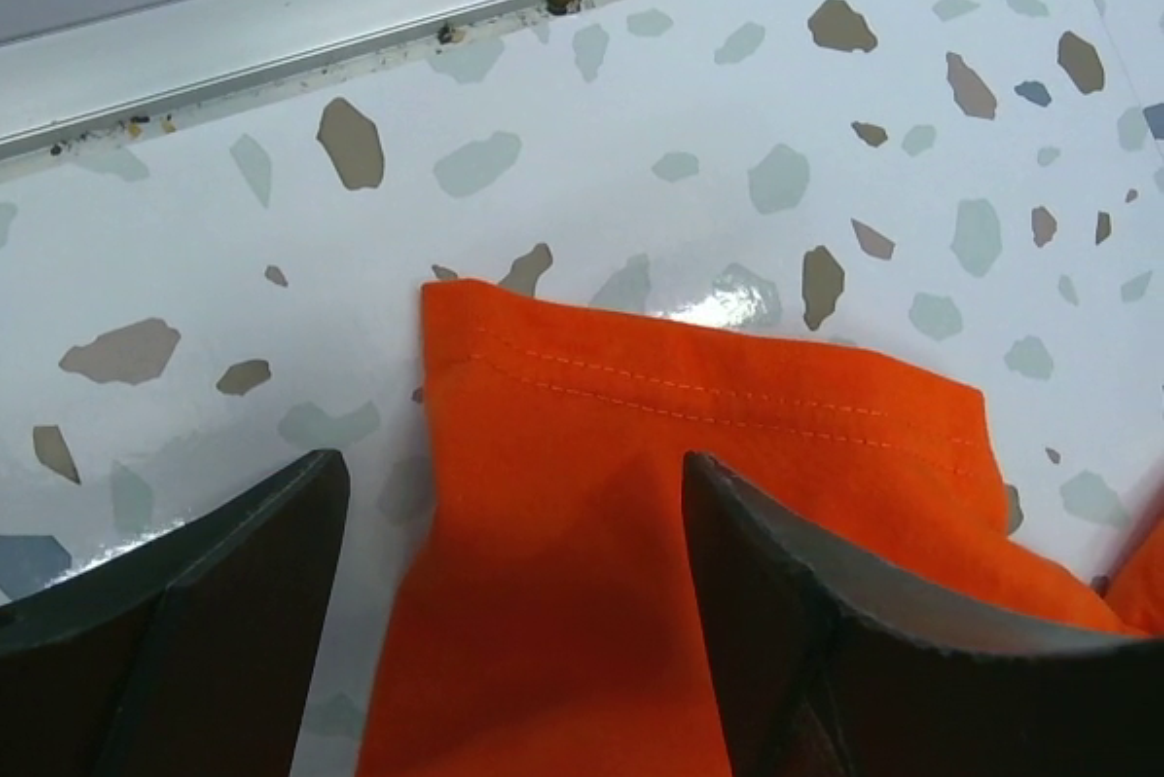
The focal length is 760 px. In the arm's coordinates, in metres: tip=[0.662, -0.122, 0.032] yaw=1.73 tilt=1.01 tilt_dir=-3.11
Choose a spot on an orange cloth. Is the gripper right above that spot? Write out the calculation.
Orange cloth: at (544, 676)
Where the gripper would land: (511, 466)
Gap right in the image ≈ 0.007 m
Gap up in the image ≈ -0.042 m
Image right, in the arm's axes = (cos(yaw), sin(yaw)) = (cos(1.73), sin(1.73)) = (-0.159, 0.987)
Image up, in the arm's axes = (-sin(yaw), cos(yaw)) = (-0.987, -0.159)
Move = gap right · image right + gap up · image up = 0.007 · (-0.159, 0.987) + (-0.042) · (-0.987, -0.159) = (0.040, 0.014) m
Target = tip + move = (0.662, -0.122) + (0.040, 0.014) = (0.702, -0.108) m
Distance to move = √(0.040² + 0.014²) = 0.042 m
Lined up (within 0.02 m)? 0.042 ≥ 0.02, so no
